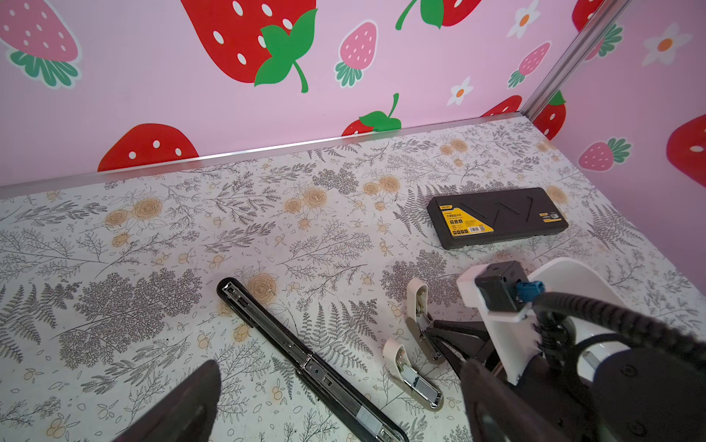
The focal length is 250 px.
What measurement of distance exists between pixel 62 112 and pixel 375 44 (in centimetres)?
47.5

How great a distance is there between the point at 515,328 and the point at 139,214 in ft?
1.65

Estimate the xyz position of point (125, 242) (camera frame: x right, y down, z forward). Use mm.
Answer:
(-313, 14, 355)

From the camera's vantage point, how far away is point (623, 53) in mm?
521

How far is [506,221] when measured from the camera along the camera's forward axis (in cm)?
43.2

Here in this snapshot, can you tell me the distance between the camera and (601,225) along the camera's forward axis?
495 millimetres

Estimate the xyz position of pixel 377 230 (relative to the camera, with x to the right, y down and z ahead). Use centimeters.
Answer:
(5.9, -0.2, 42.0)

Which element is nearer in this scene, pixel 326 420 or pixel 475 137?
pixel 326 420

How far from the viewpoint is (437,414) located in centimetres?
30.1

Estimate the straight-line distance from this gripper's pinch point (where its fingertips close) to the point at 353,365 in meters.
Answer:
0.25

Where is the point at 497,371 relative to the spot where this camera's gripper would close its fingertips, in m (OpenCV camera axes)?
(0.140, 0.066, 0.128)

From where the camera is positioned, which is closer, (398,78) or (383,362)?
(383,362)

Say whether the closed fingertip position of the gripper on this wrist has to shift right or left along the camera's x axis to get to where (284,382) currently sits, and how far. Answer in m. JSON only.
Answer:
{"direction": "left", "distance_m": 0.069}

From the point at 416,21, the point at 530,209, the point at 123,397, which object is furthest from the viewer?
the point at 530,209

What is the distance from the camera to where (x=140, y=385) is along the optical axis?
27.8cm

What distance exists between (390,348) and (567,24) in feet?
2.39

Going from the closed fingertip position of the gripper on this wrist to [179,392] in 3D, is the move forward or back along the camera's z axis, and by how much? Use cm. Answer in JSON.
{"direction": "back", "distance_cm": 1.9}

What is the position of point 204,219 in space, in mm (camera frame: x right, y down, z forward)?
(-218, -19, 388)

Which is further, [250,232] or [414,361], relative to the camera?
[250,232]

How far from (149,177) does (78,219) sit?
4.17 inches

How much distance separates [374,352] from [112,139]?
1.653 feet

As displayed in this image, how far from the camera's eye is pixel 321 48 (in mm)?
398

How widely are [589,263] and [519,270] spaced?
0.38 metres

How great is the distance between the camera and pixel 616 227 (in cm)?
49.8

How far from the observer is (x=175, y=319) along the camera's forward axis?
31.5 centimetres

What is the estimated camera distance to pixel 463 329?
28.1cm

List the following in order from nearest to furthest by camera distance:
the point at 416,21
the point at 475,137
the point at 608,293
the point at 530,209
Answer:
the point at 608,293 < the point at 416,21 < the point at 530,209 < the point at 475,137
